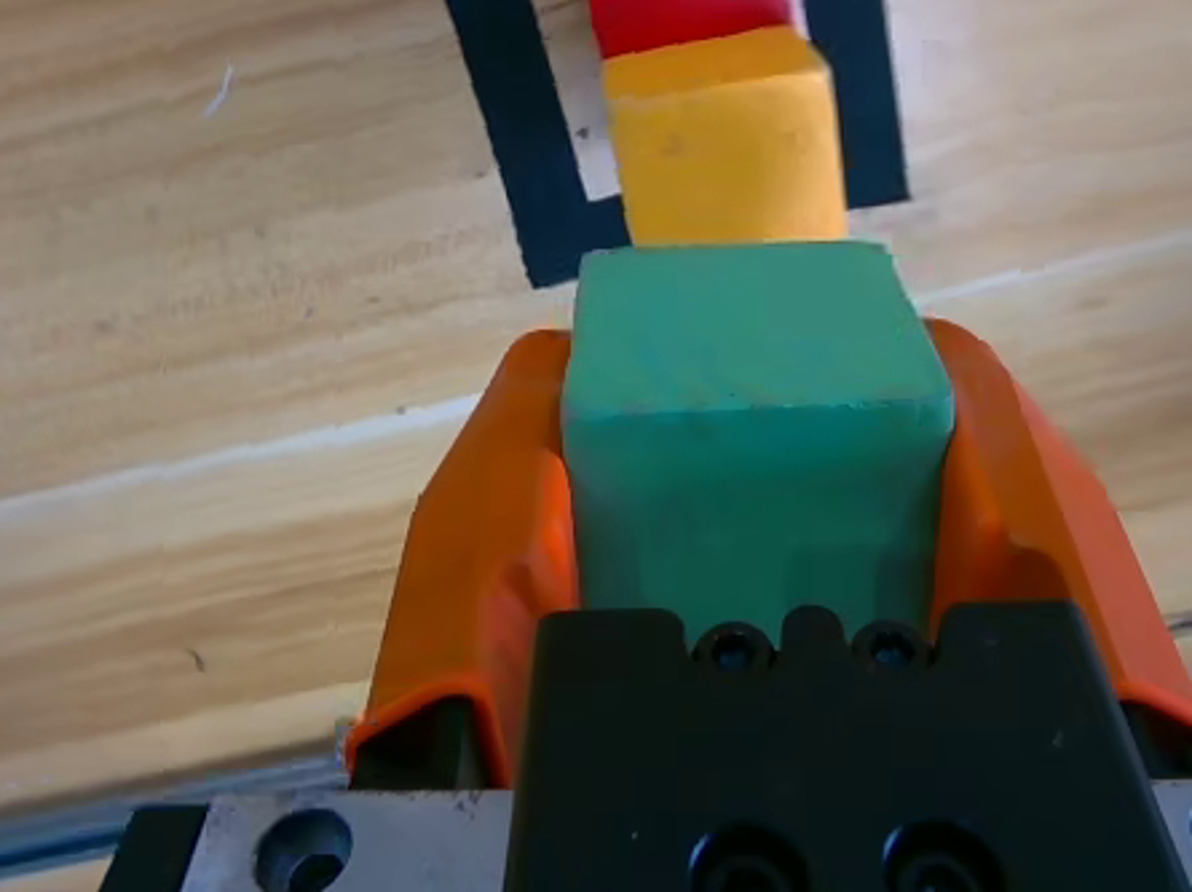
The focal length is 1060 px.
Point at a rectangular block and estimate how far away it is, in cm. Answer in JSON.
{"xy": [759, 392], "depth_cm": 11.3}
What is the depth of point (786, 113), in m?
0.183
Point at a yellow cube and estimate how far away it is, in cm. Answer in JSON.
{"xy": [721, 121], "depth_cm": 18.2}
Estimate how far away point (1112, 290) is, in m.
0.291
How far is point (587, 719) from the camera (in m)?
0.073
